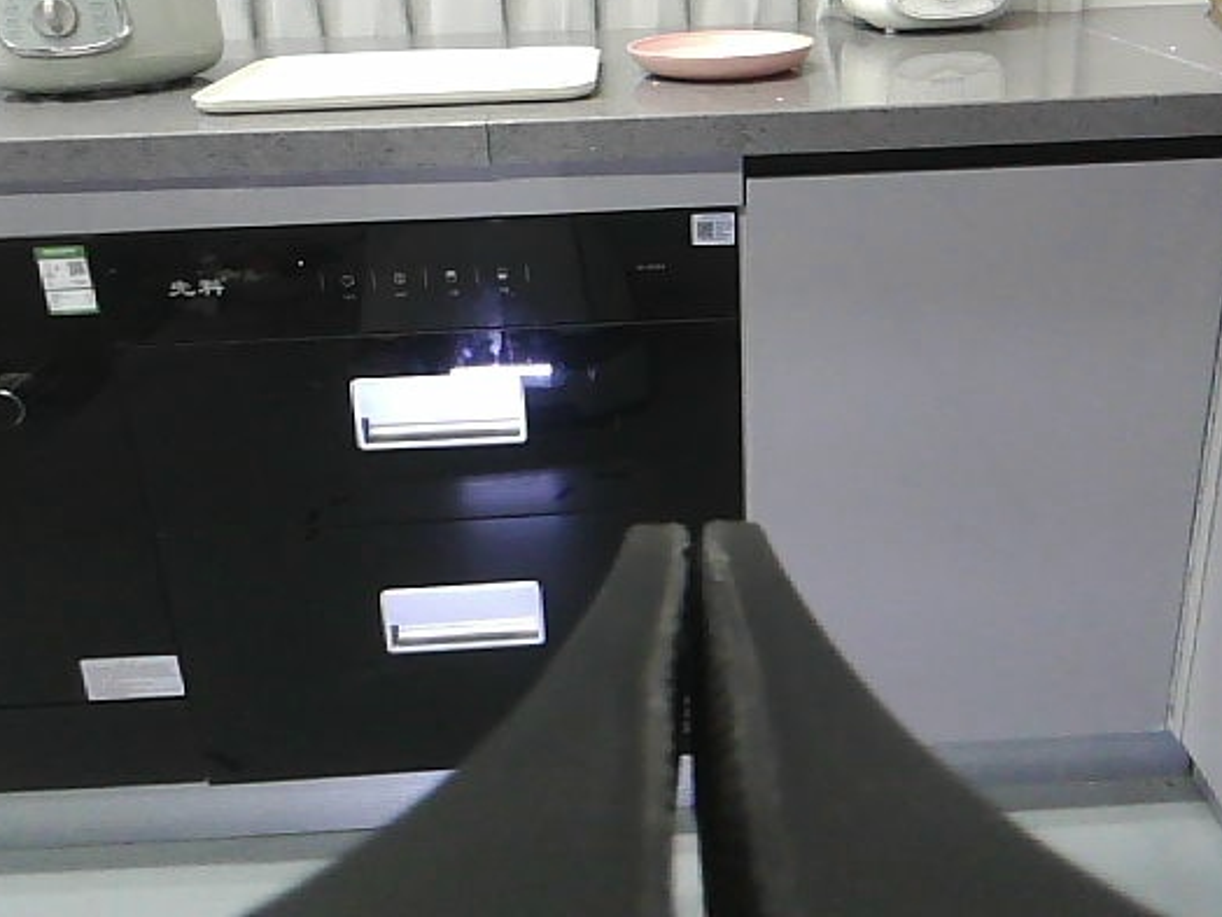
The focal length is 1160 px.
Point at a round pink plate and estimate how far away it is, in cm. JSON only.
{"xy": [747, 59], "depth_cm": 114.4}
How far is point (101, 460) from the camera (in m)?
1.132
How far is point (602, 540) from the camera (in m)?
1.193
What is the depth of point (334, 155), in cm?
101.9
